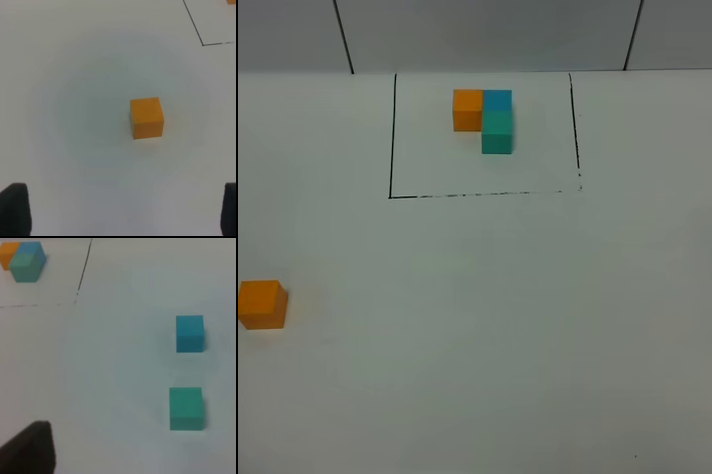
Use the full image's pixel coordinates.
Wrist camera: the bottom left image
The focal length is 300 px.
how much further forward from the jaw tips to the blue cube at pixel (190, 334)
0.260 meters
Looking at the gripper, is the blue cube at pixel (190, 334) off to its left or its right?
Right
